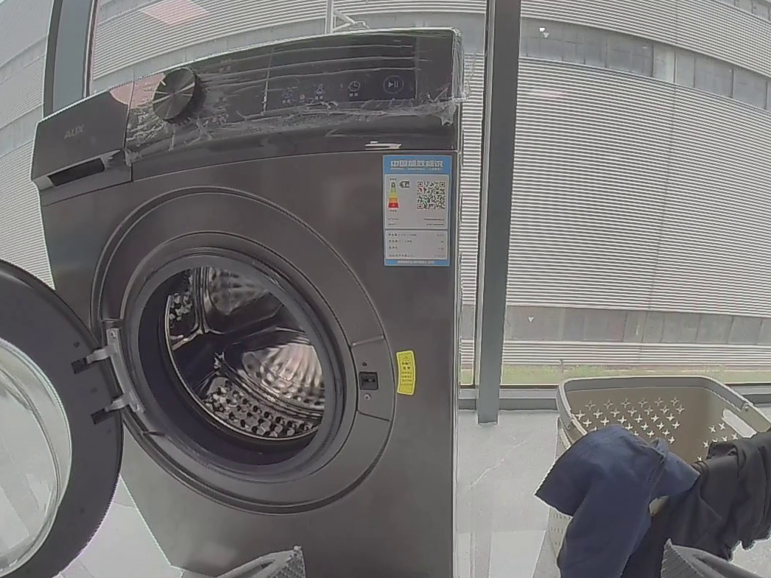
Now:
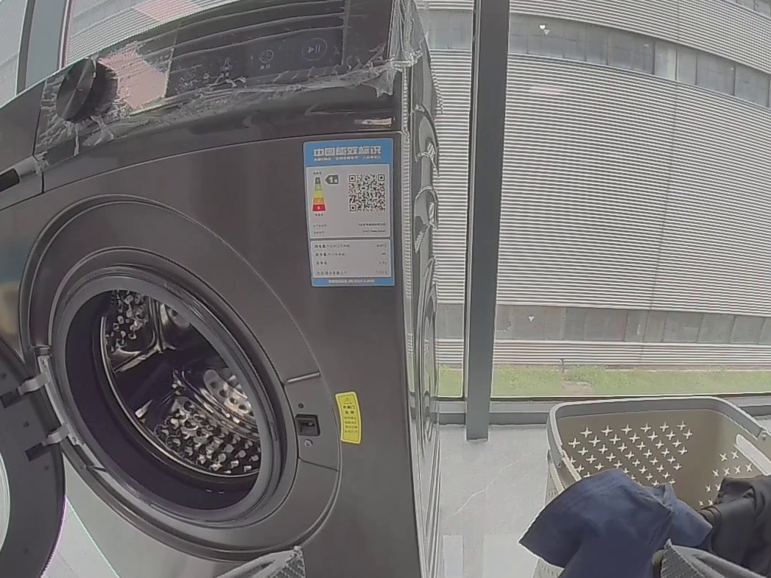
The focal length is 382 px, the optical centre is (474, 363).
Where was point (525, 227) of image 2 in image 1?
[528, 227]
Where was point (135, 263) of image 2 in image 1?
[221, 245]
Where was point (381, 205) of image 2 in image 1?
[441, 205]
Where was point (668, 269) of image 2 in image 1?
[663, 265]
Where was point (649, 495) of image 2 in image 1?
[645, 444]
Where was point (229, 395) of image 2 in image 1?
[264, 376]
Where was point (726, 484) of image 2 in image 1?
[713, 447]
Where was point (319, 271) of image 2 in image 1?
[390, 253]
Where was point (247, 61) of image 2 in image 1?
[336, 87]
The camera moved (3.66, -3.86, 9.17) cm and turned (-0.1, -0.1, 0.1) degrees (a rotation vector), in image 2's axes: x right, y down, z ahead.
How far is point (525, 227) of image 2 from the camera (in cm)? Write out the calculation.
Same point in image 1: (528, 227)
Lens distortion: small
Corrected for the turn = (528, 227) rotated by (0.1, 0.1, -0.1) degrees = (528, 226)
Shift in x = 528 − 525 = 3 px, too small to triangulate
Estimated depth ≈ 103.9 cm
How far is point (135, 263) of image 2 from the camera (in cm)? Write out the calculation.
Same point in image 1: (221, 245)
Lens distortion: too large to triangulate
Estimated depth ≈ 27.8 cm
